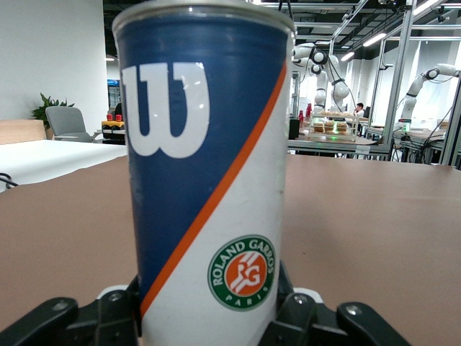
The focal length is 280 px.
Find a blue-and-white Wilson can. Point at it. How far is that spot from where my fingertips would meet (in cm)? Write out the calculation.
Where the fingertips would meet: at (215, 281), depth: about 16.4 cm
Blue-and-white Wilson can: at (205, 70), depth: about 8.5 cm
Forward = object depth - fingertip depth = 8.5 - 16.4 = -7.9 cm
Right of the fingertips: about 0.2 cm
Down from the fingertips: about -9.5 cm
Total distance = sqrt(forward^2 + right^2 + down^2) = sqrt((-7.9)^2 + 0.2^2 + (-9.5)^2) = 12.4 cm
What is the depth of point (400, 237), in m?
0.413
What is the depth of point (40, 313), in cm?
10.1
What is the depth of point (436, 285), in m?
0.299
